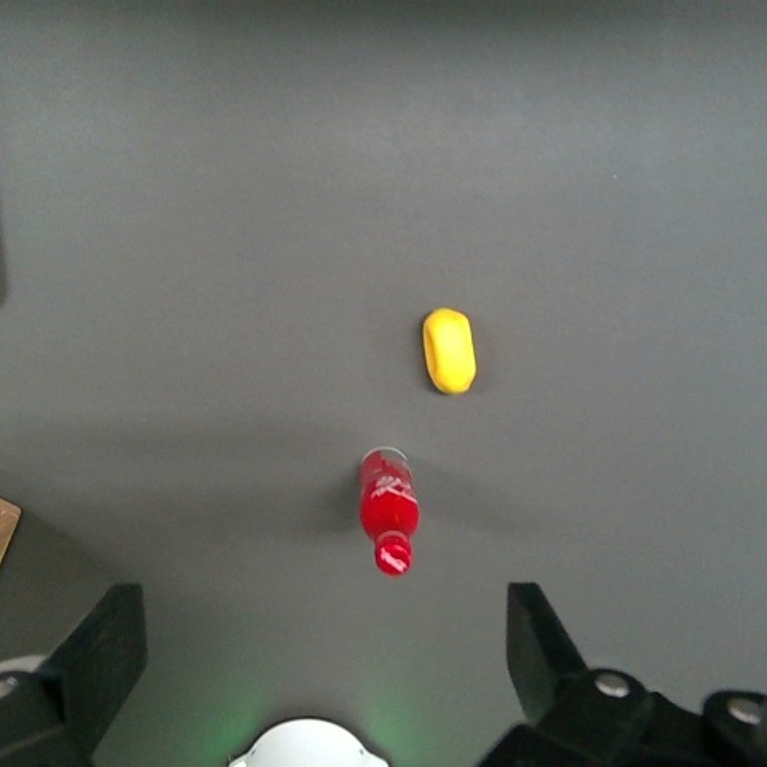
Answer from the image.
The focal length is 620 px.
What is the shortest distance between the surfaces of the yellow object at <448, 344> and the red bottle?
8 centimetres
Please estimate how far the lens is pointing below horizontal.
77 deg
